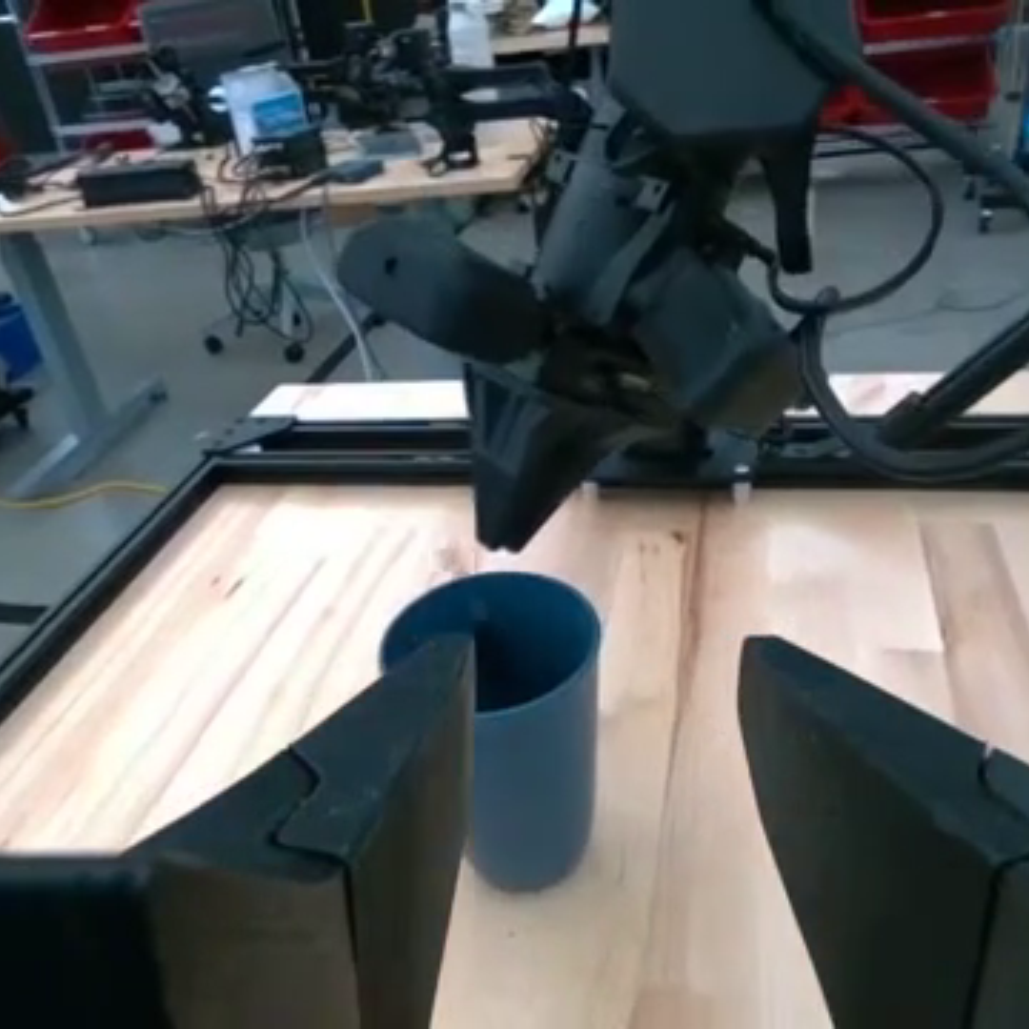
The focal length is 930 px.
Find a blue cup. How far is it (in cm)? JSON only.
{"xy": [524, 613], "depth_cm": 40.1}
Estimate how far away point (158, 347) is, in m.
3.786
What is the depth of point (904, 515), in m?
0.628
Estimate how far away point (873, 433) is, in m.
0.673
